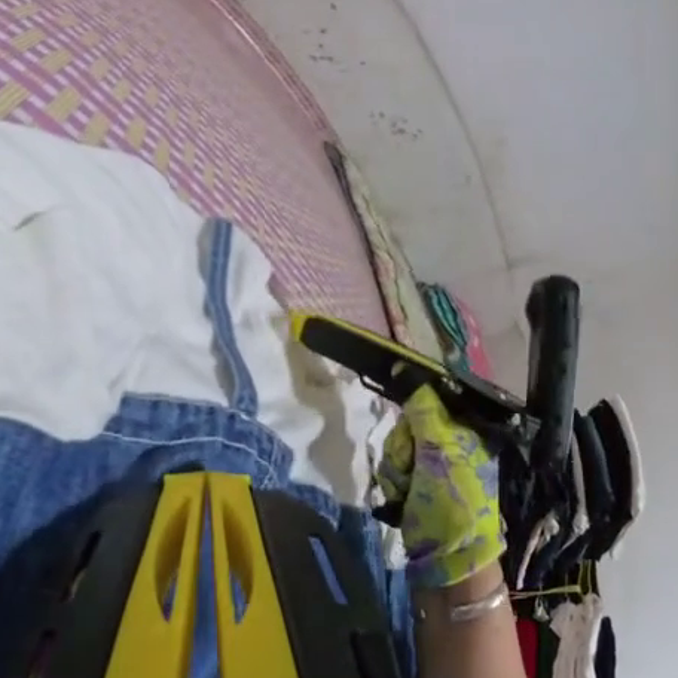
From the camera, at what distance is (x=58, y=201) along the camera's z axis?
0.154 meters

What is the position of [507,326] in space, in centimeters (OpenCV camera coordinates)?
(95.8, -11.4, 240.6)

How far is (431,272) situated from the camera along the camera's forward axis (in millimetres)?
2078

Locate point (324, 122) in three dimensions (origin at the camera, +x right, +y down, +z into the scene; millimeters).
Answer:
(-11, -794, 1508)

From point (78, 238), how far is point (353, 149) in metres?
1.611

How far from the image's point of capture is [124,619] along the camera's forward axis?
2.27 inches

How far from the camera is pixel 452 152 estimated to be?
166.1cm

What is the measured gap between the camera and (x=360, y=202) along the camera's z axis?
1344 mm

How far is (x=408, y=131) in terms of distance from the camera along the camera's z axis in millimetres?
1581

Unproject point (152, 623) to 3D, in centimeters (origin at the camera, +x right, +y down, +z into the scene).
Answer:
(-3.3, 5.1, 5.9)

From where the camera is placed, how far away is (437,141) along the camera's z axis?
1624 mm

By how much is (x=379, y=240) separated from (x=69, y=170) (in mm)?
1103

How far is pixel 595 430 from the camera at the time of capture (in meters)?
0.909

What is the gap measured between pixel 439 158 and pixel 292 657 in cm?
184.6

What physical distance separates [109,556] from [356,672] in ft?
0.187

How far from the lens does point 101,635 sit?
0.173 ft

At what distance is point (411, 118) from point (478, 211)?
522 millimetres

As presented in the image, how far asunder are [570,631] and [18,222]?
94.6cm
